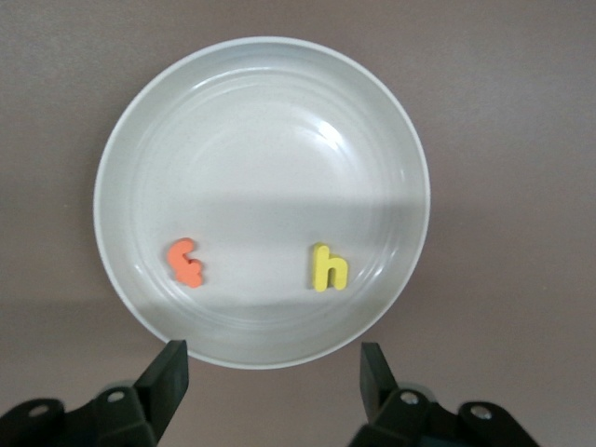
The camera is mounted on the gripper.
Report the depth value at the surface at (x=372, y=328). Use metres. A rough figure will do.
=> The camera is 0.27 m from the surface at (x=372, y=328).
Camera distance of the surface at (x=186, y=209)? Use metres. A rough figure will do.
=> 0.22 m, roughly.
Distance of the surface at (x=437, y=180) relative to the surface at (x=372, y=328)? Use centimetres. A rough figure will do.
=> Just about 12 cm.
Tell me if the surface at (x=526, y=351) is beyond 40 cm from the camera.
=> Nope.
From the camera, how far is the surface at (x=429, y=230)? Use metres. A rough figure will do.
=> I'd estimate 0.27 m.
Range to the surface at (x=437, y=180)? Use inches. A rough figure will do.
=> About 10 in.
